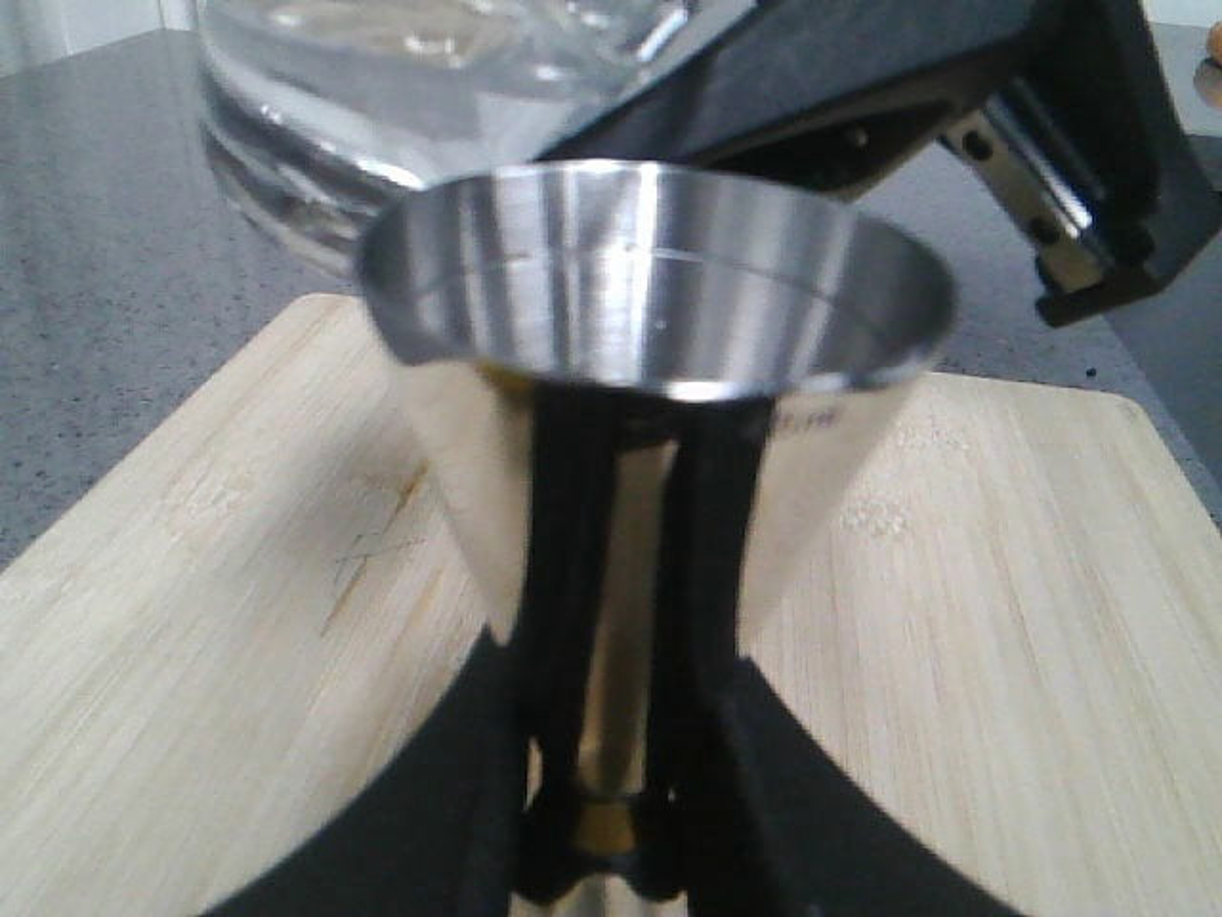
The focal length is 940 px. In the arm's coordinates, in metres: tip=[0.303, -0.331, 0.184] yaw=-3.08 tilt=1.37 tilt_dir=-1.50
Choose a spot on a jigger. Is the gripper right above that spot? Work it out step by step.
Jigger: pixel (659, 358)
Spot straight below the gripper: (608, 687)
Offset right in the image: about 0.004 m
Offset up in the image: about 0.011 m
Image right, in the arm's axes = (cos(yaw), sin(yaw)) = (cos(-3.08), sin(-3.08)) = (-0.998, -0.062)
Image up, in the arm's axes = (-sin(yaw), cos(yaw)) = (0.062, -0.998)
Move = offset right * image right + offset up * image up = 0.004 * (-0.998, -0.062) + 0.011 * (0.062, -0.998) = (-0.003, -0.011) m
New position = tip + move = (0.303, -0.331) + (-0.003, -0.011) = (0.300, -0.342) m
Length of the move = sqrt((-0.003)^2 + (-0.011)^2) = 0.011 m
Lined up (within 0.02 m)? 0.011 < 0.02, so yes
